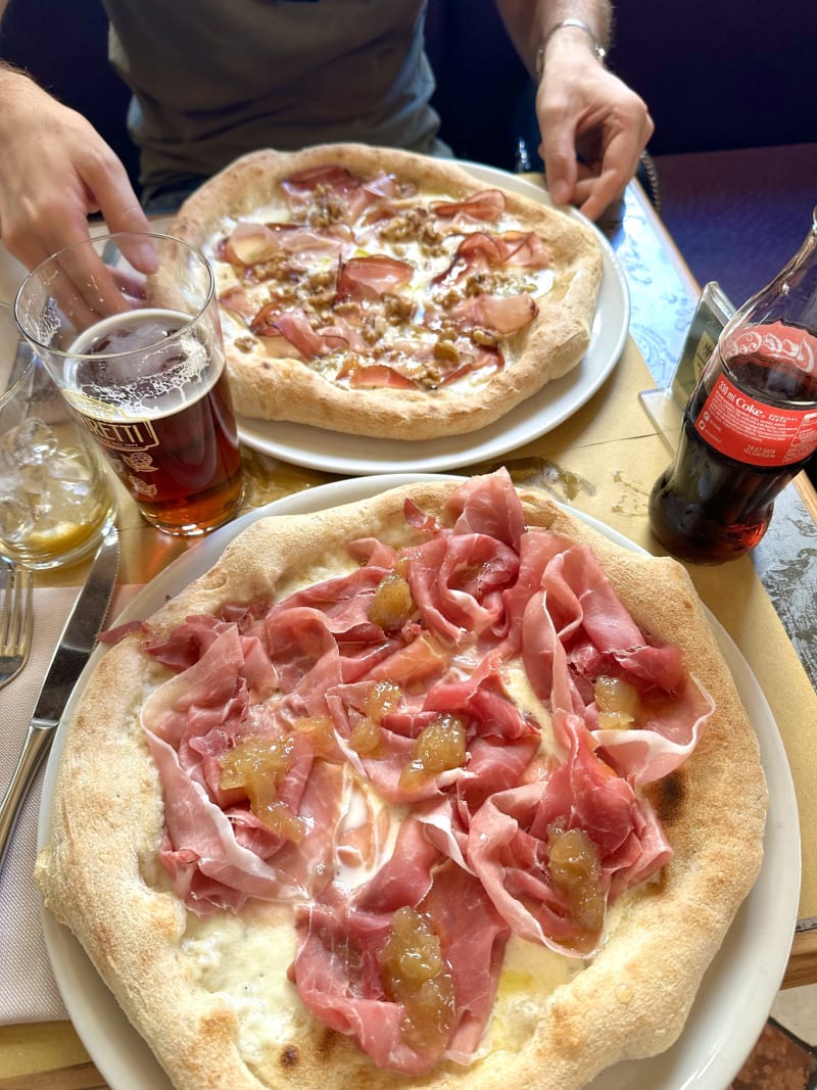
How far does the large white plate at (487, 437) sit from the pizza with ham and sausage at (389, 291)? Reply in plain English. -> About 15.3 cm, straight-line.
Camera distance of the glass of beer at (143, 370)? Reply in plain English. -> I'd estimate 52.2 cm.
Say how far the spot at pixel (599, 868) is from the glass of beer at (143, 370). Reply in plain English. -> roughly 31.1 cm
Estimate how far the spot at pixel (396, 70) lies from the spot at pixel (106, 706) in the physical scene. Reply in plain English. -> It comes to 56.5 cm.
Is the pizza with ham and sausage at (389, 291) nearer the camera than the large white plate at (487, 437), or is it the reverse? Reply in plain English. -> The large white plate is in front.
How far is the spot at pixel (396, 70) from where the picture was taken? Reply in plain English. -> That's 83.1 cm.
Need depth of the spot at pixel (106, 706) from the camera. Reply in plain English. -> About 49.8 cm.
